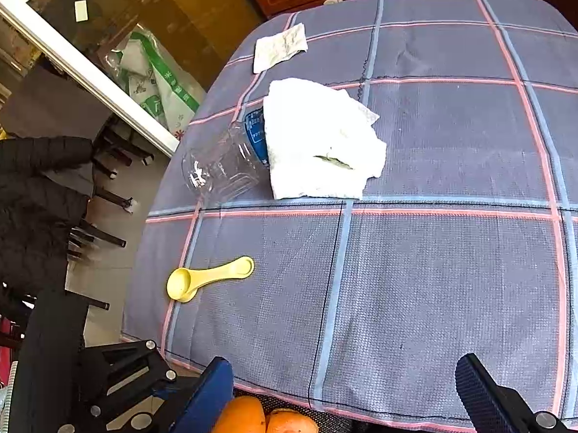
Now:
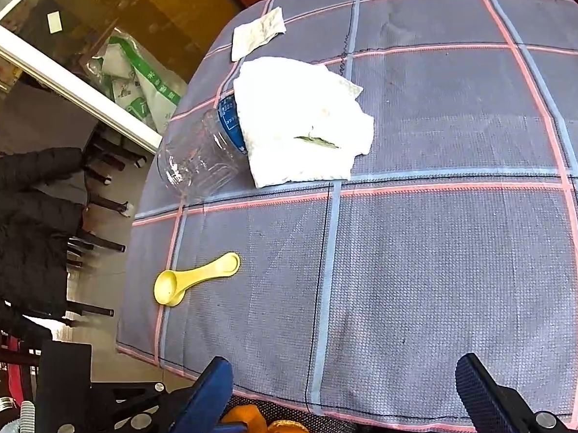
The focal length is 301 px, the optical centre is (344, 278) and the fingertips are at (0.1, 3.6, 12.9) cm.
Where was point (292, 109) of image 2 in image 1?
[314, 130]
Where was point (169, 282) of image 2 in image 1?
[182, 279]
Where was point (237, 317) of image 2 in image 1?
[247, 317]
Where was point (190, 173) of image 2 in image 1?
[211, 178]
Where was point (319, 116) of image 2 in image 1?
[337, 137]
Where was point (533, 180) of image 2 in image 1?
[526, 211]
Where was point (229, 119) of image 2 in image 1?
[255, 133]
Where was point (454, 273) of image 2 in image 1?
[449, 289]
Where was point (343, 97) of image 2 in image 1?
[361, 122]
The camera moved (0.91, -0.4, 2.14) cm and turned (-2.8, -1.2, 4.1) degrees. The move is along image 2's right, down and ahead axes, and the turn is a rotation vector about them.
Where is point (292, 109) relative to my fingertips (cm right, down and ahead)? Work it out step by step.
In image 1: (314, 130)
Lens distortion: too large to triangulate
Estimated depth ≈ 18.5 cm
Right of the camera ≈ -3.6 cm
Down from the camera ≈ -11.9 cm
From the fingertips = (right, down, depth) - fingertips = (-3.6, -11.9, 18.5) - (0.1, 3.6, 12.9) = (-3.7, -15.5, 5.6) cm
Between the fingers? no
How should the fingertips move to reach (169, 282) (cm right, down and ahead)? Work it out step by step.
In image 1: (182, 279)
Lens distortion: too large to triangulate
Estimated depth ≈ 23.4 cm
Right of the camera ≈ -15.5 cm
Down from the camera ≈ 0.3 cm
From the fingertips = (right, down, depth) - fingertips = (-15.5, 0.3, 23.4) - (0.1, 3.6, 12.9) = (-15.6, -3.3, 10.5) cm
Between the fingers? no
